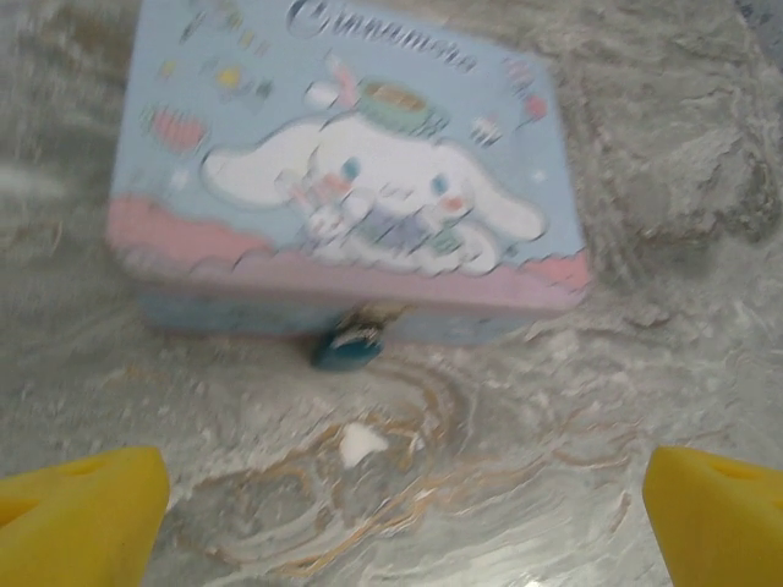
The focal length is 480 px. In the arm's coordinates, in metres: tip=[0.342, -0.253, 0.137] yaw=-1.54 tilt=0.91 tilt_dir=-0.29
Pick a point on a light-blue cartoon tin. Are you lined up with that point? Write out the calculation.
Light-blue cartoon tin: at (344, 184)
Going straight down, the gripper lands at: (292, 486)
Gap right in the image ≈ -0.004 m
Gap up in the image ≈ 0.096 m
Image right, in the arm's axes = (cos(yaw), sin(yaw)) = (cos(-1.54), sin(-1.54)) = (0.031, -1.000)
Image up, in the arm's axes = (-sin(yaw), cos(yaw)) = (1.000, 0.031)
Move = gap right × image right + gap up × image up = -0.004 × (0.031, -1.000) + 0.096 × (1.000, 0.031) = (0.096, 0.007) m
New position = tip + move = (0.342, -0.253) + (0.096, 0.007) = (0.438, -0.246) m
Length of the move = √(0.096² + 0.007²) = 0.096 m
Lined up (within 0.02 m)? 0.096 ≥ 0.02, so no
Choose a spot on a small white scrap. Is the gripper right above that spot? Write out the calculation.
Small white scrap: at (357, 444)
Going straight down, the gripper lands at: (292, 486)
Gap right in the image ≈ 0.028 m
Gap up in the image ≈ 0.018 m
Image right, in the arm's axes = (cos(yaw), sin(yaw)) = (cos(-1.54), sin(-1.54)) = (0.031, -1.000)
Image up, in the arm's axes = (-sin(yaw), cos(yaw)) = (1.000, 0.031)
Move = gap right × image right + gap up × image up = 0.028 × (0.031, -1.000) + 0.018 × (1.000, 0.031) = (0.019, -0.027) m
New position = tip + move = (0.342, -0.253) + (0.019, -0.027) = (0.361, -0.280) m
Length of the move = √(0.019² + (-0.027)²) = 0.033 m
Lined up (within 0.02 m)? 0.033 ≥ 0.02, so no
